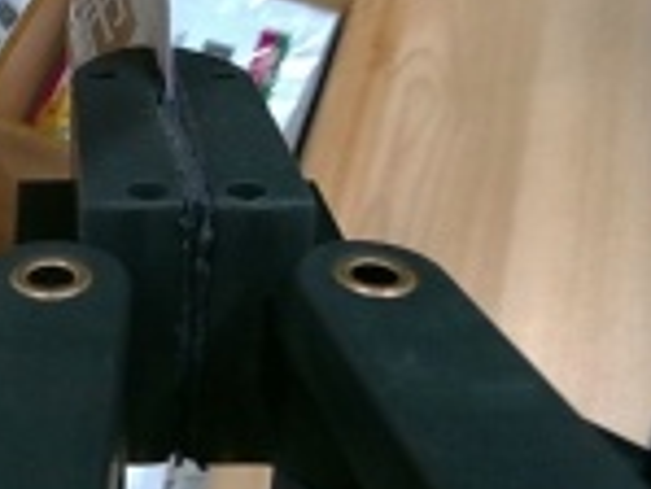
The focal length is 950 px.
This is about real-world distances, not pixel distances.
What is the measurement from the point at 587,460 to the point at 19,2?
20.6cm

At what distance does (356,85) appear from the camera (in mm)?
212

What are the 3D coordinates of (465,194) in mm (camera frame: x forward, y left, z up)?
(303, -40, 16)

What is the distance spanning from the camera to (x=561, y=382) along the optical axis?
27.7 cm

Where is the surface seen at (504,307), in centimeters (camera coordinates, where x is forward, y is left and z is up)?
(28.5, -4.7, -1.7)

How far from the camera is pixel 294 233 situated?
0.269 ft

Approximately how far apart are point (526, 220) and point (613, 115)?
5.9 cm

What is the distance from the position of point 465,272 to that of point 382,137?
5.0cm

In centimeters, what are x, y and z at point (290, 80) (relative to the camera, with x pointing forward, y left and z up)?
(22.5, 0.8, 3.8)

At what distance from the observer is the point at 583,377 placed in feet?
0.92

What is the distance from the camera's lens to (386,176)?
29.9cm

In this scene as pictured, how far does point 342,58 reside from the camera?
8.55 inches

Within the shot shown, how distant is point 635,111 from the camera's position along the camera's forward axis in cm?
34.0

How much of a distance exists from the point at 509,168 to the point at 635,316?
0.06m

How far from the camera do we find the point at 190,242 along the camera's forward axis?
8.2 centimetres

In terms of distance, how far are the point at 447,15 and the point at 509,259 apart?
98 mm

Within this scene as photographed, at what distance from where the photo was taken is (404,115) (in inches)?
12.35
